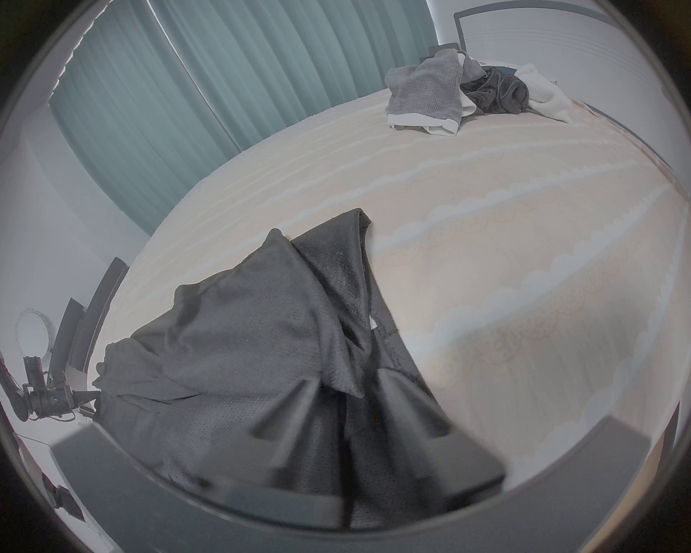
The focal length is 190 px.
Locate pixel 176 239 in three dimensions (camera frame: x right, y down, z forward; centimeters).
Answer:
(-42.9, -9.5, 36.7)

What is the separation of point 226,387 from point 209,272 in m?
0.168

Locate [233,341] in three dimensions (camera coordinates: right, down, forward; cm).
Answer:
(-7.0, 4.0, 10.2)

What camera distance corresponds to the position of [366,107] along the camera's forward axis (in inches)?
18.80

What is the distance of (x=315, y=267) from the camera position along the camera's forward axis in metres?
0.124

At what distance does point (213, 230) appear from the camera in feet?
0.892

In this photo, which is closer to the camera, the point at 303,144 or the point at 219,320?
the point at 219,320

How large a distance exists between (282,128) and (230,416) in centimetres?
163.7

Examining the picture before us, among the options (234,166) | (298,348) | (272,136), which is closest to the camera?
(298,348)

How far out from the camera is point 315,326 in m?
0.089

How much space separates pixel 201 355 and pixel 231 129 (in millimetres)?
1688

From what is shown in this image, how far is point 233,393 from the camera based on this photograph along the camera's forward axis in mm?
81

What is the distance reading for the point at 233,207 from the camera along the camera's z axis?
0.298 metres

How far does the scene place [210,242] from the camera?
250mm

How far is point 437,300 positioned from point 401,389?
5.3cm

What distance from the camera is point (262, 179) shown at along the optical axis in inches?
12.94

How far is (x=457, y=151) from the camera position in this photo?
0.565 feet

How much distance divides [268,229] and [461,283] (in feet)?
0.636

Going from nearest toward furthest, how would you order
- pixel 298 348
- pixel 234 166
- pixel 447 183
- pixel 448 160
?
pixel 298 348 → pixel 447 183 → pixel 448 160 → pixel 234 166

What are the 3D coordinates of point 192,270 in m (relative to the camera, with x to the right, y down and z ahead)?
(-0.221, -0.009, 0.223)

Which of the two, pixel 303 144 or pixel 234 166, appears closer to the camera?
pixel 303 144

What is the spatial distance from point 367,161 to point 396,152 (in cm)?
3.9

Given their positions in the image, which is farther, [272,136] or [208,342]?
[272,136]
